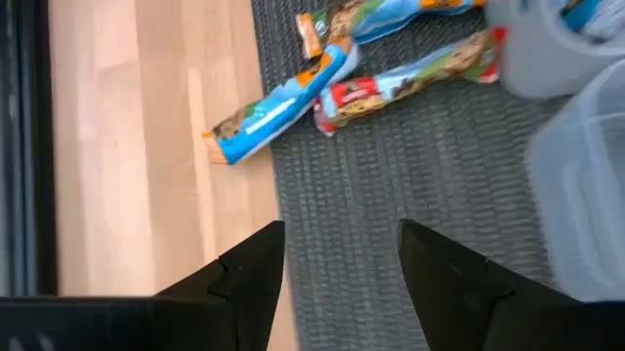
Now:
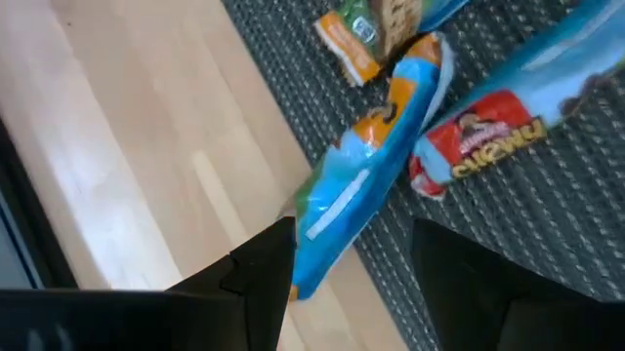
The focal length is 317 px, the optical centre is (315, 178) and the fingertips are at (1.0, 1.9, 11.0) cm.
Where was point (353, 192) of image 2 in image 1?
[282, 109]
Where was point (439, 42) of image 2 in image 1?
[352, 43]
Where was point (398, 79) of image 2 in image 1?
[326, 53]
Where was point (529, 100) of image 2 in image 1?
[379, 82]
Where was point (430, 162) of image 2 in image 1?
[327, 103]
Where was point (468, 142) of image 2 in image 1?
[348, 96]
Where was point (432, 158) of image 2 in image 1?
[328, 101]
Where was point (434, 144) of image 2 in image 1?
[331, 93]
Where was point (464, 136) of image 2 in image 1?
[347, 92]
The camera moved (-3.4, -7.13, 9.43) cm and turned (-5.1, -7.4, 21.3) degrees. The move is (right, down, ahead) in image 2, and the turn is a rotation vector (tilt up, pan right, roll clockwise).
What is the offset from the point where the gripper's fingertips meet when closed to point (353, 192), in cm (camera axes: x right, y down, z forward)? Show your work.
Same point in image 1: (282, 109)
Lens distortion: small
With the camera's turn undone = (282, 109) rotated by (5.1, 7.4, -21.3) degrees = (294, 90)
Shift in y = 90 - 192 = -102 px
Pixels from centre = 90 - 178 = -88 px
Depth = (focal length * move down - pixels from centre * move ahead) / shift = (317 * (-7.13) - (-88) * 9.43) / (-102) = (-2260.21 - (-829.84)) / (-102) = -1430.37 / (-102) = 14.0 cm
Right of the camera = (x - centre x) * depth / focal length = (353 - 315) * 14.0 / 317 = 1.7 cm
Down from the camera = (y - centre y) * depth / focal length = (192 - 178) * 14.0 / 317 = 0.6 cm
From the fingertips = (right, down, depth) - fingertips = (1.7, 0.6, 14.0) - (1.0, 1.9, 11.0) = (0.7, -1.3, 3.0) cm
Between the fingers? no
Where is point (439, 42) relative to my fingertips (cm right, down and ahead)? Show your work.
Same point in image 1: (352, 43)
Lens distortion: small
With the camera's turn undone = (352, 43) rotated by (5.1, 7.4, -21.3) degrees = (335, -6)
Shift in x = 335 - 439 = -104 px
Pixels from centre = 335 - 315 = 20 px
Depth = (focal length * move right - pixels from centre * move ahead) / shift = (317 * (-3.4) - 20 * 9.43) / (-104) = (-1077.8 - 188.6) / (-104) = -1266.4 / (-104) = 12.2 cm
Right of the camera = (x - centre x) * depth / focal length = (439 - 315) * 12.2 / 317 = 4.8 cm
Down from the camera = (y - centre y) * depth / focal length = (42 - 178) * 12.2 / 317 = -5.2 cm
From the fingertips = (right, down, depth) - fingertips = (4.8, -5.2, 12.2) - (1.0, 1.9, 11.0) = (3.8, -7.1, 1.2) cm
Between the fingers? no
